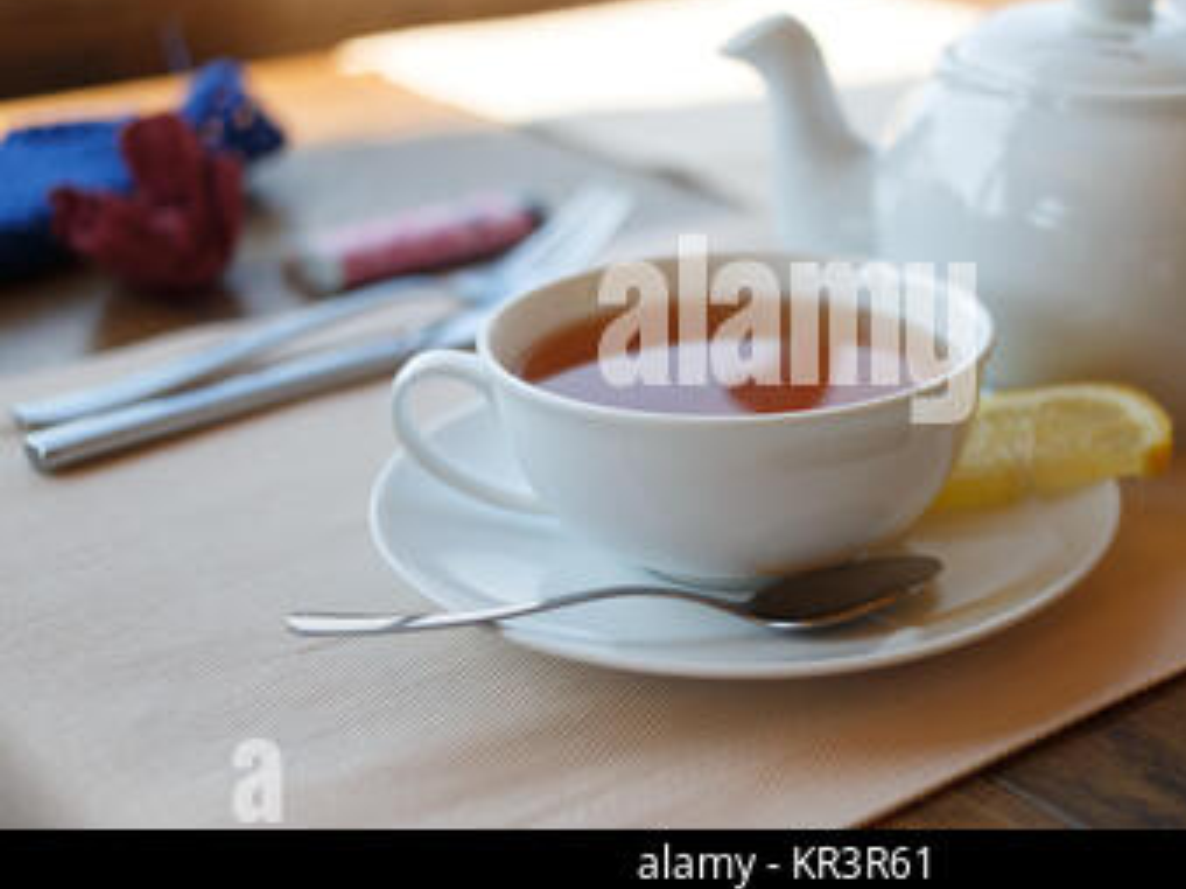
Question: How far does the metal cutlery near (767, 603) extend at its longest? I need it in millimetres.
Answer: 136 millimetres

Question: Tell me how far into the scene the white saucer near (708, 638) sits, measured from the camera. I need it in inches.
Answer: 19.8 inches

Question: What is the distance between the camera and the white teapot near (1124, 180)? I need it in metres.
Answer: 0.575 metres

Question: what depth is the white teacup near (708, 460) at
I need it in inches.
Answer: 19.3 inches

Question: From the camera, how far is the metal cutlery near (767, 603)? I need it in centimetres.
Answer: 50.5 centimetres

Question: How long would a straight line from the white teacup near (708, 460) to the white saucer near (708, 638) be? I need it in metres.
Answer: 0.039 metres

